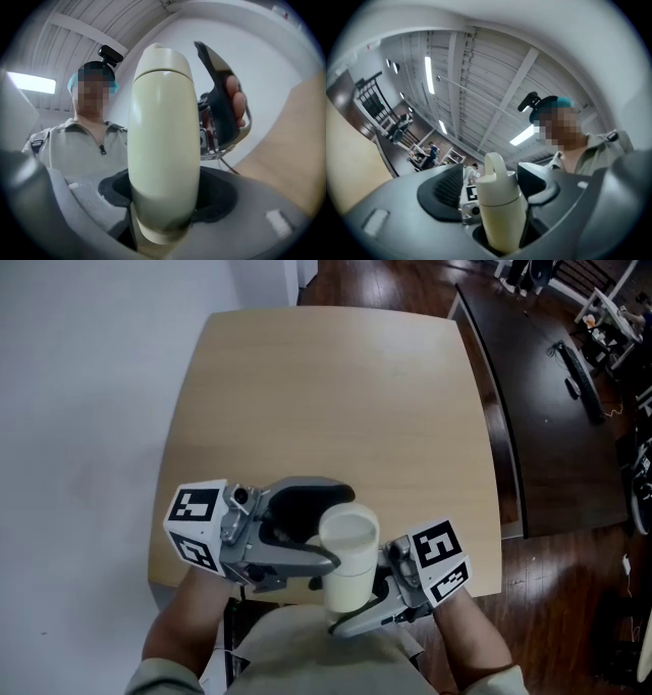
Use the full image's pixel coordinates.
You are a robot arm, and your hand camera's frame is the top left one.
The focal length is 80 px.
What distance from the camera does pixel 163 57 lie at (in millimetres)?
62

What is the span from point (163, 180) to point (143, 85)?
0.081m

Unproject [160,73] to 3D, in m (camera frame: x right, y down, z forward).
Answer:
(-0.004, -0.048, 0.059)

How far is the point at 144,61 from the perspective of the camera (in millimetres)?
65

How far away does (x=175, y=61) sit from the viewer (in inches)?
2.51

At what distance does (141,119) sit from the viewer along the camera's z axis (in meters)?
0.060

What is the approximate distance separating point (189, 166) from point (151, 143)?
3.7 cm

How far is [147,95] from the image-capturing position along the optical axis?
60 mm

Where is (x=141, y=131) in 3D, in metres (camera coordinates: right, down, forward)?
(-0.018, 0.002, 0.060)

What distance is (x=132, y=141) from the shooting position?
64 millimetres

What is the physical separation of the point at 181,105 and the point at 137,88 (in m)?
0.042

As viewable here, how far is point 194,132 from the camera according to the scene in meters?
0.065

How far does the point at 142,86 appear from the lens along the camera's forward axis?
6.2cm

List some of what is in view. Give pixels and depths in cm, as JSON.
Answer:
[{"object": "lid", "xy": [162, 58], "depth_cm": 6.2}]

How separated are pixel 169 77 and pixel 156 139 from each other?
0.174 feet
